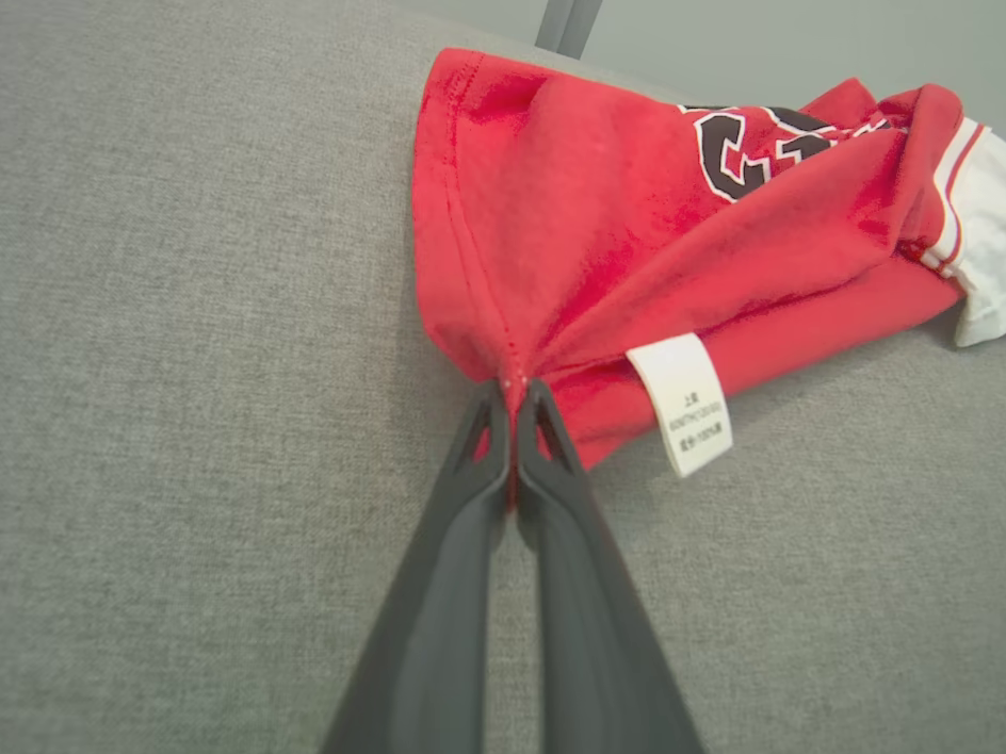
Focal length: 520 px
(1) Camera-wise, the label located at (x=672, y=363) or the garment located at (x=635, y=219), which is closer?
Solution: The label
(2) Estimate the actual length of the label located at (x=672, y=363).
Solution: About 3.8 cm
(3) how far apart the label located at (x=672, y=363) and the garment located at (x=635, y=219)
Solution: About 7.7 cm
